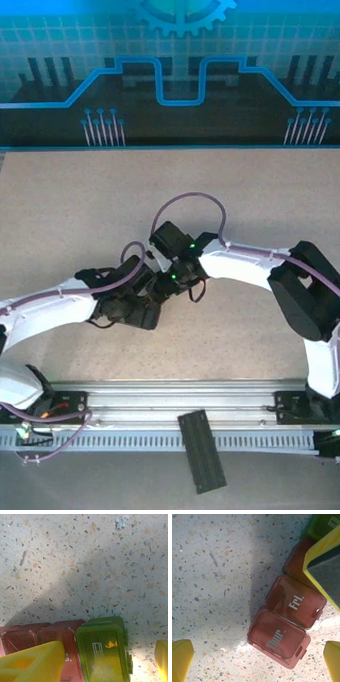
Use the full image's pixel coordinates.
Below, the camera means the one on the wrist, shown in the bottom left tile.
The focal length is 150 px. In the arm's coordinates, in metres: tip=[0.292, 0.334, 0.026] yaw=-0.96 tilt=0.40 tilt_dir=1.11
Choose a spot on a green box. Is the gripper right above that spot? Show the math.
Green box: at (103, 656)
Where the gripper would land: (108, 647)
Gap right in the picture ≈ -0.001 m
Gap up in the picture ≈ 0.000 m
Picture right, in the arm's axes = (cos(yaw), sin(yaw)) = (cos(-0.96), sin(-0.96)) = (0.574, -0.819)
Picture up, in the arm's axes = (-sin(yaw), cos(yaw)) = (0.819, 0.574)
Move = gap right * picture right + gap up * picture up = -0.001 * (0.574, -0.819) + 0.000 * (0.819, 0.574) = (-0.001, 0.001) m
New position = tip + move = (0.292, 0.334) + (-0.001, 0.001) = (0.291, 0.335) m
Distance to move = sqrt((-0.001)^2 + 0.001^2) = 0.001 m
Lined up (within 0.02 m)? 0.001 < 0.02, so yes
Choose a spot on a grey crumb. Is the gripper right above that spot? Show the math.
Grey crumb: at (121, 522)
Where the gripper would land: (108, 647)
Gap right in the picture ≈ 0.006 m
Gap up in the picture ≈ 0.080 m
Picture right, in the arm's axes = (cos(yaw), sin(yaw)) = (cos(-0.96), sin(-0.96)) = (0.574, -0.819)
Picture up, in the arm's axes = (-sin(yaw), cos(yaw)) = (0.819, 0.574)
Move = gap right * picture right + gap up * picture up = 0.006 * (0.574, -0.819) + 0.080 * (0.819, 0.574) = (0.069, 0.041) m
New position = tip + move = (0.292, 0.334) + (0.069, 0.041) = (0.361, 0.375) m
Distance to move = sqrt(0.069^2 + 0.041^2) = 0.080 m
Lined up (within 0.02 m)? 0.080 >= 0.02, so no
